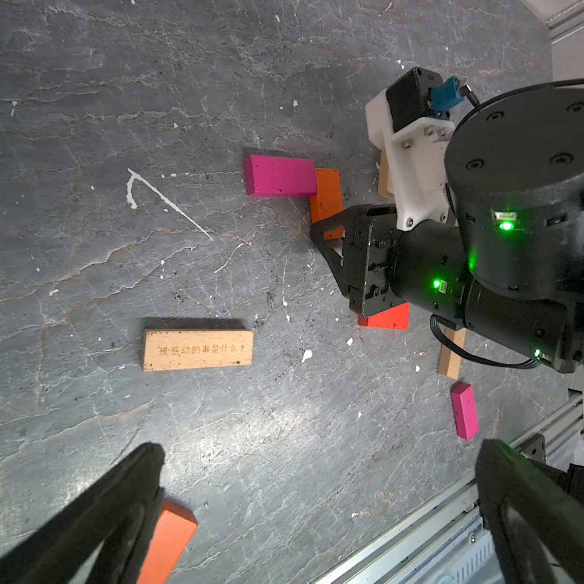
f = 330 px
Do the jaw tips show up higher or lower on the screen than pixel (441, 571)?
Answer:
higher
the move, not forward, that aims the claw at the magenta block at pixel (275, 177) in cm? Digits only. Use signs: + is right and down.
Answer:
(-3.8, -3.7)
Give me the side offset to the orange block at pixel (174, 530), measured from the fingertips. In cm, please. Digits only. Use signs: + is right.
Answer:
-9.8
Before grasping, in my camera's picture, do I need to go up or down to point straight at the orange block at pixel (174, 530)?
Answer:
down
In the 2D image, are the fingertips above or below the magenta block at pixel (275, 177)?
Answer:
below
